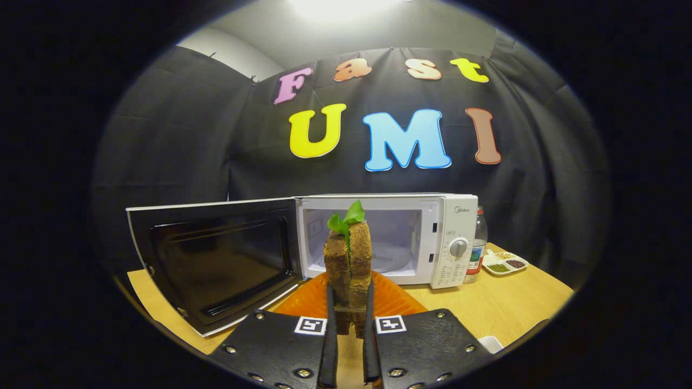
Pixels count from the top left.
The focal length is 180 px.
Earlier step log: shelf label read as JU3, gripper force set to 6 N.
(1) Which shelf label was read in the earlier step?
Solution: The label was JU3.
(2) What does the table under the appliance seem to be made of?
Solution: It seems to be made of light-coloured wood or a wood-look laminate.
(3) Would you say point x=472, y=139 or the orange plate located at x=392, y=300 is farther from the camera?
Solution: Point x=472, y=139 lies farther out.
(4) Give me the range from the camera to the microwave located at x=448, y=216.
Solution: Depth: 28.3 centimetres.
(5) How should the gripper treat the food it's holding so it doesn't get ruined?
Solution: Hold it gently but steadily, so the bread isn't crushed and the green leaves don't fall out.
(6) Guess how far point x=300, y=216 is from the lens.
Solution: I'd say 35.5 centimetres.
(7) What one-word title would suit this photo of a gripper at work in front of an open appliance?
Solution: Sandwich
